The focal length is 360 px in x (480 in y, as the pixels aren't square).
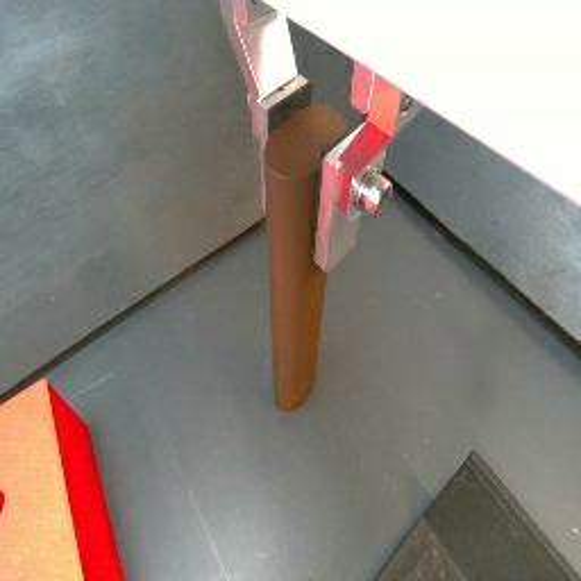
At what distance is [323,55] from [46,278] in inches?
10.48

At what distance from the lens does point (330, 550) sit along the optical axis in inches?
7.71

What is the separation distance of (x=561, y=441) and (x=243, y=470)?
0.20m

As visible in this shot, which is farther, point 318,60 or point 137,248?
point 318,60

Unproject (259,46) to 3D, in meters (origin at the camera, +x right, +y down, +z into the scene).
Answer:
(-0.008, -0.063, 0.120)

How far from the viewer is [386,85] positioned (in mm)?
94

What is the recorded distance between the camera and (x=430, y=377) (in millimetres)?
243

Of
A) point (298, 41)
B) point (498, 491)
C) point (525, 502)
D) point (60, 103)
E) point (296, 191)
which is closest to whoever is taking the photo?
point (296, 191)

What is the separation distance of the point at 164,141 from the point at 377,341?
0.20 metres

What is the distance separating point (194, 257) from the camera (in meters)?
0.29

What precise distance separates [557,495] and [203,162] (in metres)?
0.29

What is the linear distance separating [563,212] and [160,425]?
0.995 feet

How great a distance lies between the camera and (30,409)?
0.19 metres

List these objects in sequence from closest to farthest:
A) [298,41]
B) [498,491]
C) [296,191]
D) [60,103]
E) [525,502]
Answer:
[296,191], [498,491], [525,502], [60,103], [298,41]

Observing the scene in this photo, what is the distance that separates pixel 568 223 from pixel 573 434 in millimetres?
110

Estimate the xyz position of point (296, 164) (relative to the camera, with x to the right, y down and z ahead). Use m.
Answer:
(0.004, -0.033, 0.123)

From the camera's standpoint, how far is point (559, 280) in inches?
9.85

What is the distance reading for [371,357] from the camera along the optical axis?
0.25 m

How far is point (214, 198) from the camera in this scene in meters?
0.29

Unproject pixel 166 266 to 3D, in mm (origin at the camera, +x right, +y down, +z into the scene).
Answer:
(-91, -15, 277)

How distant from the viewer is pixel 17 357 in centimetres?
23.9

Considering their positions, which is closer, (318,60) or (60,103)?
(60,103)

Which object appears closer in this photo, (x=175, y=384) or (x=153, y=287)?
(x=175, y=384)
